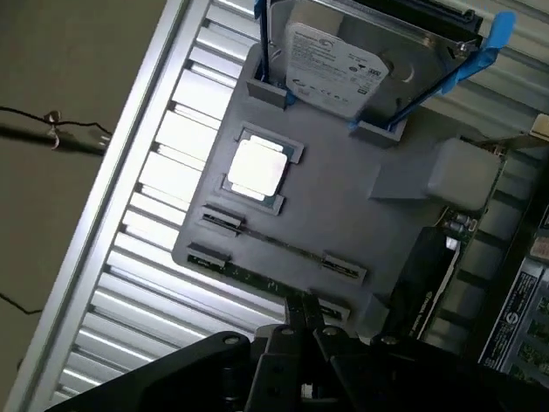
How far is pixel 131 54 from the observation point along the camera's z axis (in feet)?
3.466

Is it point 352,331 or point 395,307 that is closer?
point 395,307

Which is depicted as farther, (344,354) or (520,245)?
(520,245)

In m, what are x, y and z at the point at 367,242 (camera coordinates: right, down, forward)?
(0.080, 0.032, 0.298)

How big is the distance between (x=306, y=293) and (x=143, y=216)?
0.529 ft

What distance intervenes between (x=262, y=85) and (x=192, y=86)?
8.0 cm

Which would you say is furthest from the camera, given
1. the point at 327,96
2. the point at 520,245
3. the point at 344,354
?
the point at 520,245

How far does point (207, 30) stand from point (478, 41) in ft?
0.761

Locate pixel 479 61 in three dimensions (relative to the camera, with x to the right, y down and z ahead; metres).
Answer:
(0.093, -0.066, 0.155)

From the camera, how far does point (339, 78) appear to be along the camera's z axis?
0.219 meters

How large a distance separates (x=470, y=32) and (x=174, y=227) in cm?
25.6

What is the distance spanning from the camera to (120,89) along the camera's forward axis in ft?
3.463

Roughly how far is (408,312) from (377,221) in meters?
0.087

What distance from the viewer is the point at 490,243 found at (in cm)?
30.6

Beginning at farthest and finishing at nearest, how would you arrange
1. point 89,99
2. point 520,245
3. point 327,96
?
point 89,99
point 520,245
point 327,96

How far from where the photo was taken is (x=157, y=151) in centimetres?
31.1

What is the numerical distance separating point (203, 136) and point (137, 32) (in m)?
0.959

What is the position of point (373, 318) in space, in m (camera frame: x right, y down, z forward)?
(0.082, 0.093, 0.282)

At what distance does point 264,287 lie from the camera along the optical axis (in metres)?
0.280

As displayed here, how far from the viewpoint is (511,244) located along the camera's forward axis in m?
0.290

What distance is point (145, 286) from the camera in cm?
31.3

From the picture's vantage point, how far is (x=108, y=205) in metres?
0.314

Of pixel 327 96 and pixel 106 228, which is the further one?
pixel 106 228
